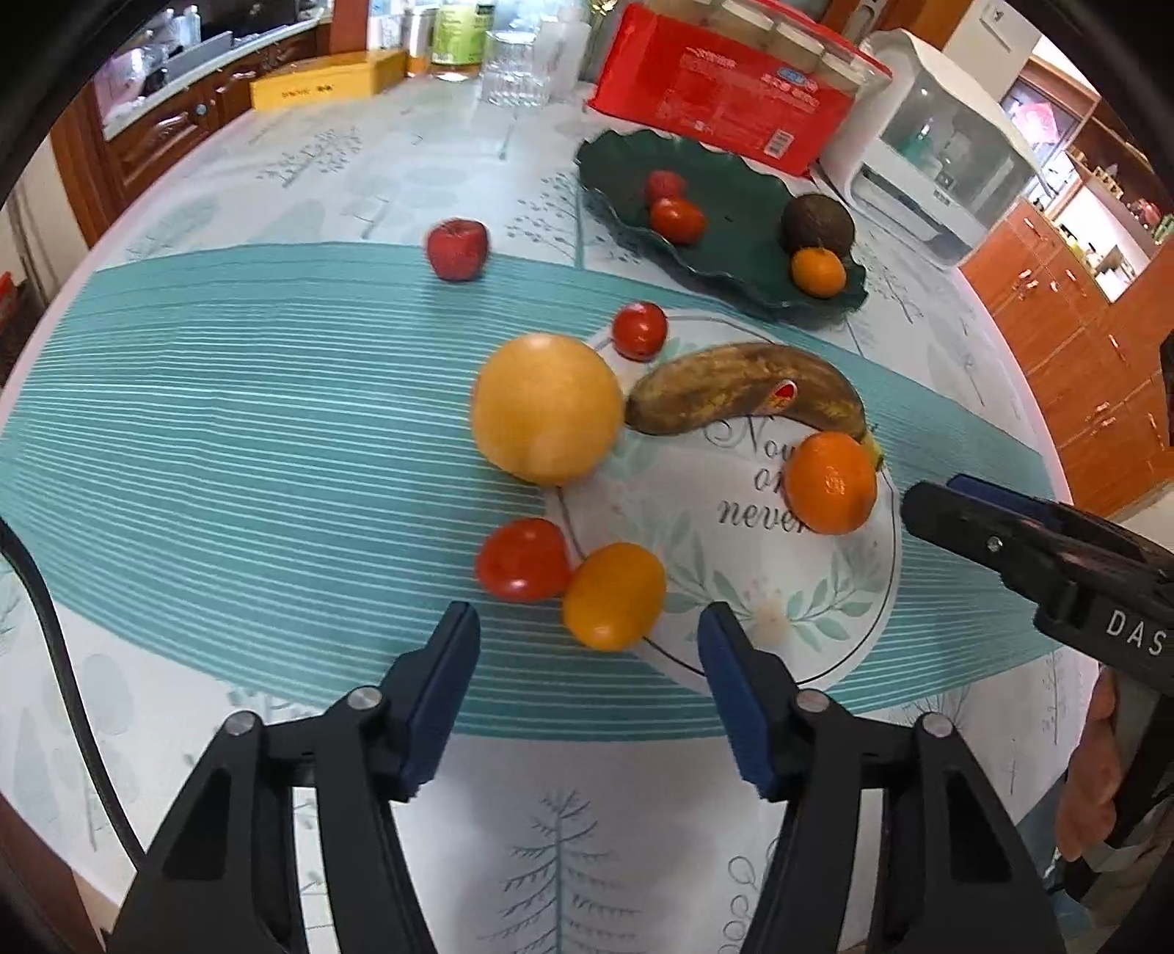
If the picture were mirrored vertically, on which side of the banana would the red tomato near [519, 564] show up, left or right?
[A] left
[B] right

A

If x increases rightward in the image, is the image x of the red tomato near [519, 564] minus the image x of the banana negative or positive?
[A] negative
[B] positive

A

Viewing this photo on a small screen that starts at the top and scrolls down, which of the banana or the red tomato near [519, 564] comes into view last?
[A] the red tomato
[B] the banana

A

